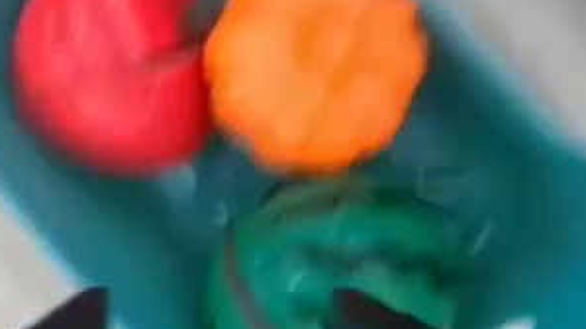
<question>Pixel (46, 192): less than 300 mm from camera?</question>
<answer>yep</answer>
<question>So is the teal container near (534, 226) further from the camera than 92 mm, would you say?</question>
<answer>yep</answer>
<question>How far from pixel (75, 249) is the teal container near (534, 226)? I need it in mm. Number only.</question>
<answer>115</answer>
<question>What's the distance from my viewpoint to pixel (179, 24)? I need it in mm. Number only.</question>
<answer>151</answer>
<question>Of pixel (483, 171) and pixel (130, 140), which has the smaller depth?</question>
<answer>pixel (130, 140)</answer>
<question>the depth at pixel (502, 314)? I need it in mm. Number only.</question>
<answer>161</answer>
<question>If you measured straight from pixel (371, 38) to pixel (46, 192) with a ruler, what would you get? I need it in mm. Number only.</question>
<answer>90</answer>
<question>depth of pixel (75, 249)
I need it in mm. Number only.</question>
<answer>155</answer>
